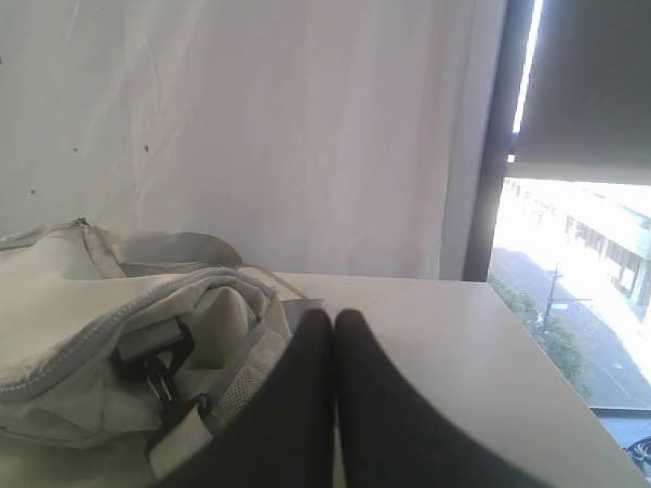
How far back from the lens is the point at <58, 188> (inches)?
~28.6 inches

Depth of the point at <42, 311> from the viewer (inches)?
~14.0 inches

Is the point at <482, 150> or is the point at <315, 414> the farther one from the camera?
the point at <482, 150>

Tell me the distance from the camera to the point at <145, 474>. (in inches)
~14.4 inches

